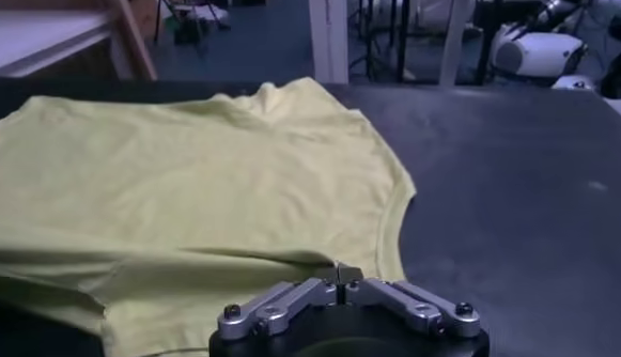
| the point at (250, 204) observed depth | 35 centimeters |
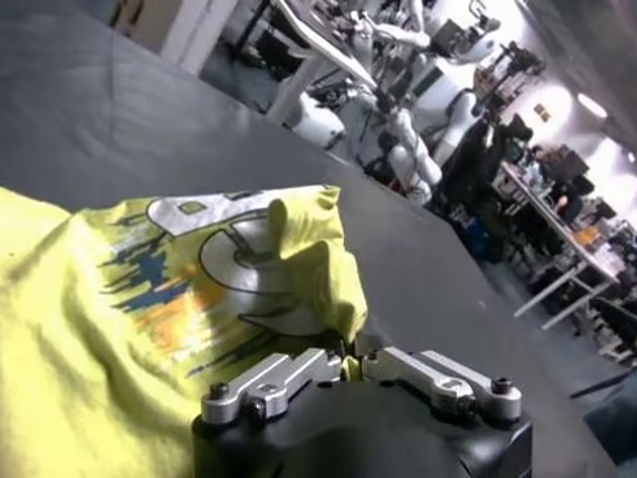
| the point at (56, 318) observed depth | 20 centimeters |
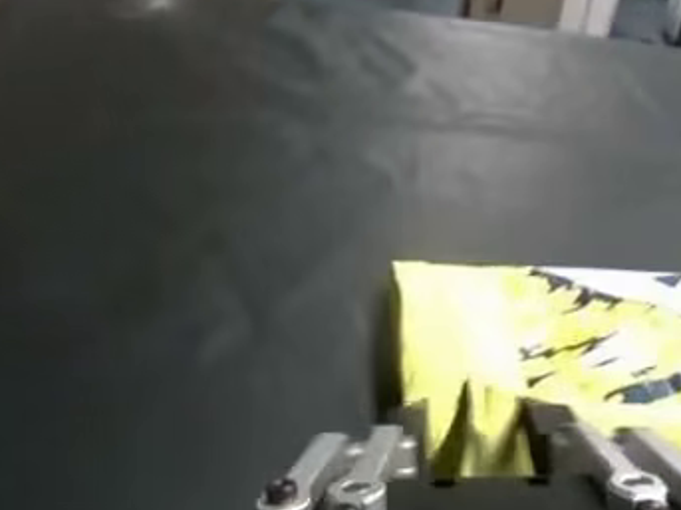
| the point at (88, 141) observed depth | 40 centimeters |
